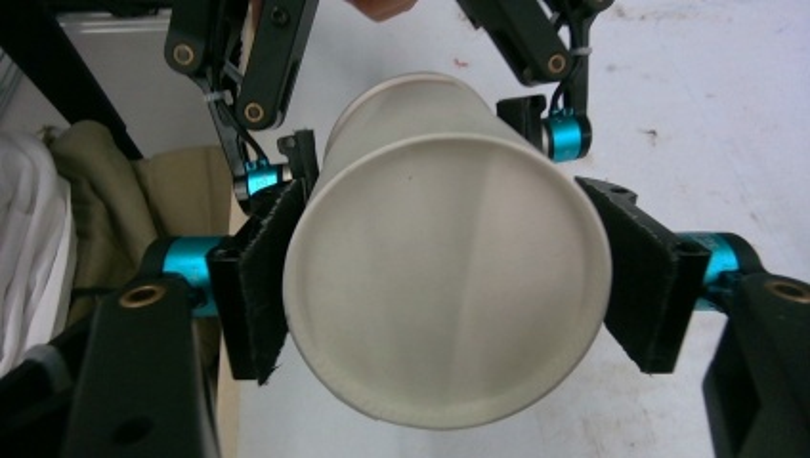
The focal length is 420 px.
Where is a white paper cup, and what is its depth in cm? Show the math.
Pixel: (447, 268)
Endpoints: (326, 384), (538, 153)
Size in the image = √((538 - 326)² + (384 - 153)²) = 314 px
True size ≈ 5.8 cm
Distance = focal length × true size / size in the image = 420 × 5.8 / 314 = 7.8 cm
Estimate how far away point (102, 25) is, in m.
1.176
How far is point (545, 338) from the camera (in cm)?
8.1
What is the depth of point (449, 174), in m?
0.070
